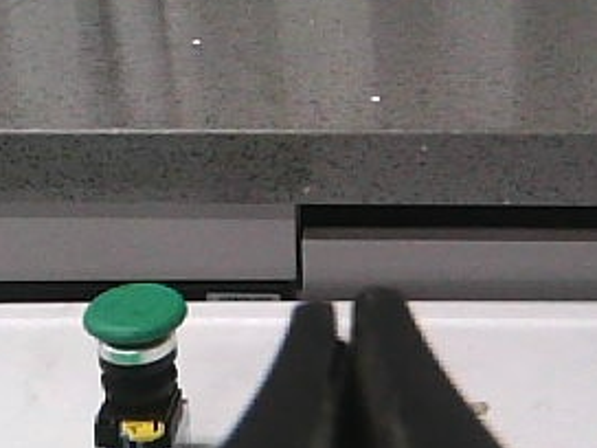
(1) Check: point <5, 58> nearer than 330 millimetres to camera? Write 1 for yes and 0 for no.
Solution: 0
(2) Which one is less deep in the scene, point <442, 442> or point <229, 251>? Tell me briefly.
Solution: Depth-wise, of point <442, 442> and point <229, 251>, the nearer is point <442, 442>.
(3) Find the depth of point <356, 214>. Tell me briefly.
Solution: The camera sees point <356, 214> at a depth of 563 millimetres.
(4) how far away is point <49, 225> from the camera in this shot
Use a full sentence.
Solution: Relative to the camera, point <49, 225> sits at a depth of 567 millimetres.
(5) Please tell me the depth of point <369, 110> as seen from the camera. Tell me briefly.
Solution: Point <369, 110> lies at roughly 555 millimetres from the camera.
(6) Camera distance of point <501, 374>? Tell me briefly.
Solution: The distance from the camera to point <501, 374> is 511 millimetres.
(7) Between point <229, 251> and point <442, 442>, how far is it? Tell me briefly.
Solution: The 3D distance between point <442, 442> and point <229, 251> comes to 487 millimetres.
